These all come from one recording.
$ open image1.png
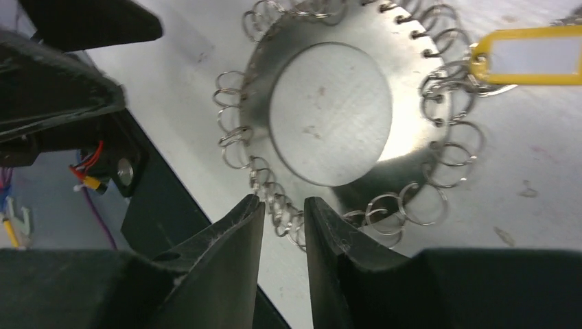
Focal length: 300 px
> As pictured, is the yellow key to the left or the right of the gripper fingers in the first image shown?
Right
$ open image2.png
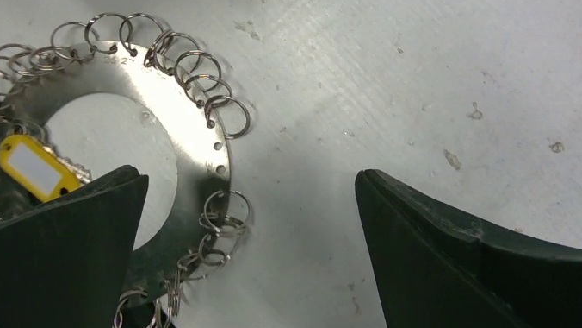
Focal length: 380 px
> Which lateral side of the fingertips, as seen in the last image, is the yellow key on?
Left
